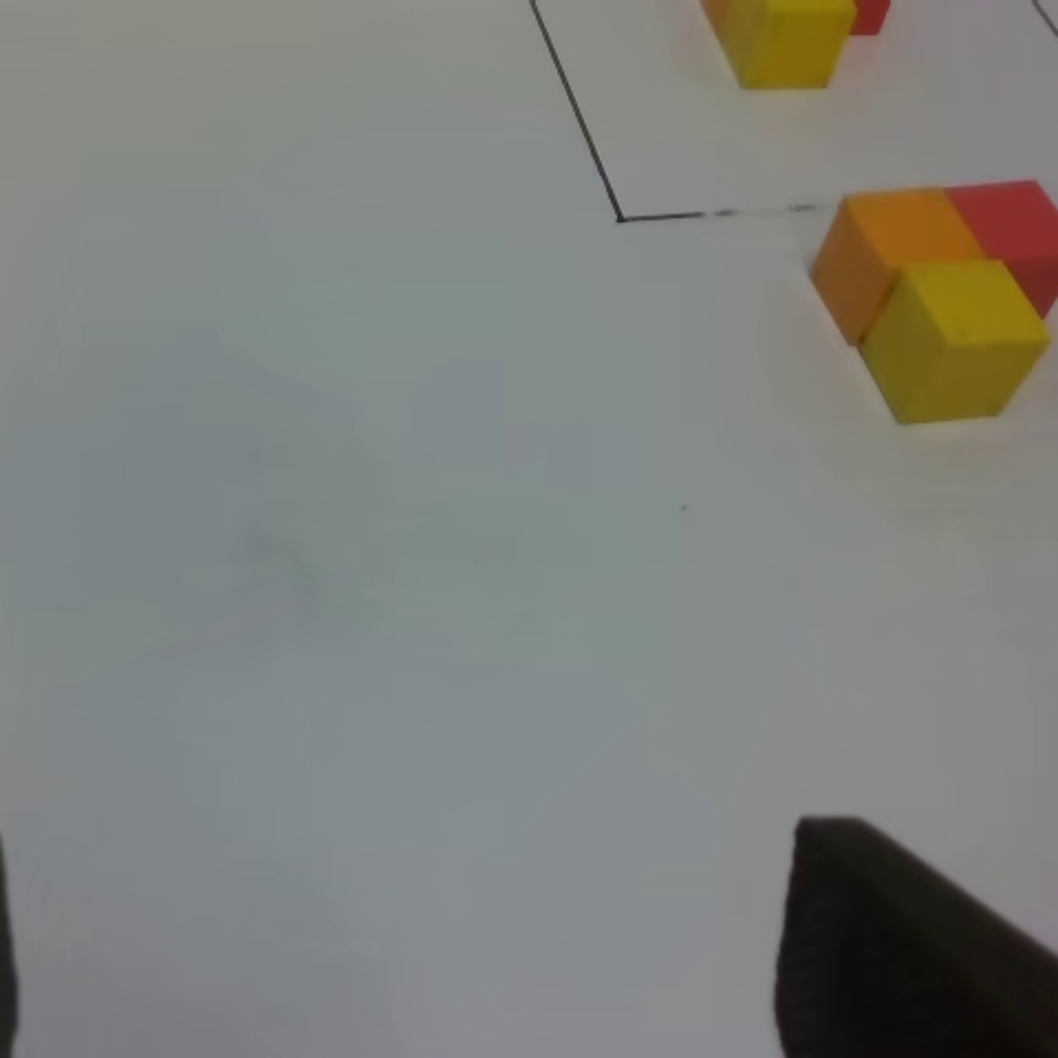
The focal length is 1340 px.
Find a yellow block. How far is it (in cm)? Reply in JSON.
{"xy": [957, 340], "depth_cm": 45.4}
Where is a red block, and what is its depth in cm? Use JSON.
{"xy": [1015, 221], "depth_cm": 48.9}
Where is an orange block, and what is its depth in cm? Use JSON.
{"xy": [882, 232], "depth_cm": 48.8}
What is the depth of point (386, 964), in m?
0.358
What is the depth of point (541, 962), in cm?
36.1
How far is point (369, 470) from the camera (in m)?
0.460
